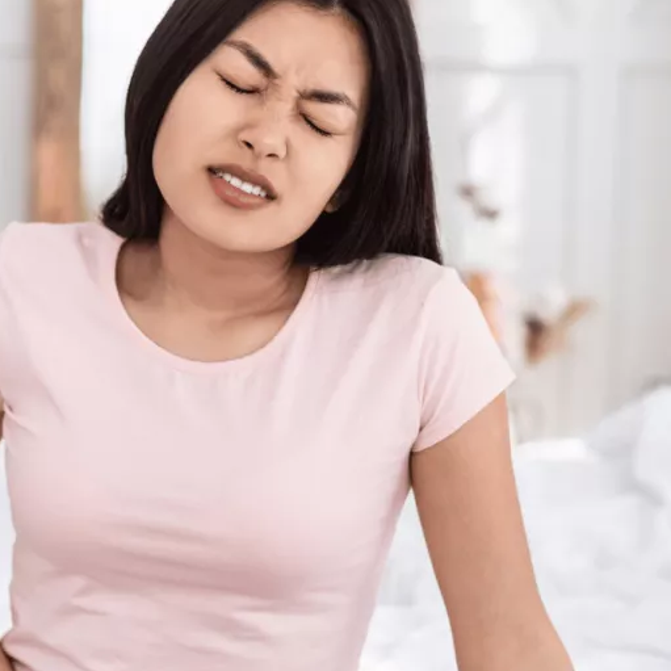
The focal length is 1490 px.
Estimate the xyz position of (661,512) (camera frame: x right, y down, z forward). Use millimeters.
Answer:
(481, 262, 2207)

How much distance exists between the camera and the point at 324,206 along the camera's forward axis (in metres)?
1.11

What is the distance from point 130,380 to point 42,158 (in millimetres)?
2970

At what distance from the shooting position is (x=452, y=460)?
1.03 m

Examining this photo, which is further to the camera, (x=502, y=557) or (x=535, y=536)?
(x=535, y=536)

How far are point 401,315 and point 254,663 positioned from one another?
265 mm

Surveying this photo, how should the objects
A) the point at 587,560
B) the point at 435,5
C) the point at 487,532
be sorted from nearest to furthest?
the point at 487,532 < the point at 587,560 < the point at 435,5

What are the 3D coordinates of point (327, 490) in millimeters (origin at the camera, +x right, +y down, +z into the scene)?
(-5, 104, 1004)

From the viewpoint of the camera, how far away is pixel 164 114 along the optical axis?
1.08m

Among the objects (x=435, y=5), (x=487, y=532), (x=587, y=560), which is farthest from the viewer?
(x=435, y=5)

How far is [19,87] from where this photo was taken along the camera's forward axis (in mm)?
4038

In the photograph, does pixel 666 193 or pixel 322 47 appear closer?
pixel 322 47

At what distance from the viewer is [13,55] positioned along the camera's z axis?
13.2 ft

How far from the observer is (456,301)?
3.53 feet

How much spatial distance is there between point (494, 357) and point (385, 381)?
0.08 m

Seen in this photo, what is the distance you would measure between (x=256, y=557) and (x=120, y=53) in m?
3.09

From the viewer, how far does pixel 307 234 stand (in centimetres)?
114

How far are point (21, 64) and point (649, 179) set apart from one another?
5.70 feet

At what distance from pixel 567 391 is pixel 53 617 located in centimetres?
329

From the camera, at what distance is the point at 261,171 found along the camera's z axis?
1.02m

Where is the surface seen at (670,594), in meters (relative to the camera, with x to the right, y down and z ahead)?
(0.45, 0.34, 1.98)

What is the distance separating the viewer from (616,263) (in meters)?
4.18

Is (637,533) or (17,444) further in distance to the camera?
(637,533)
